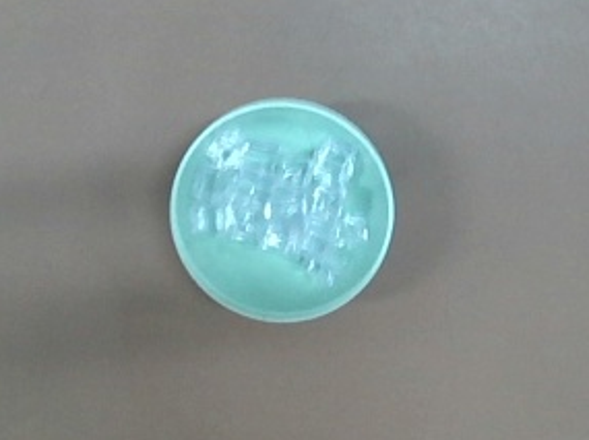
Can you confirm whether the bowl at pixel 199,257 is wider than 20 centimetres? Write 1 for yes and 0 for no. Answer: 0
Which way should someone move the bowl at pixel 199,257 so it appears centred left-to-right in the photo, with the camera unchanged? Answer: right
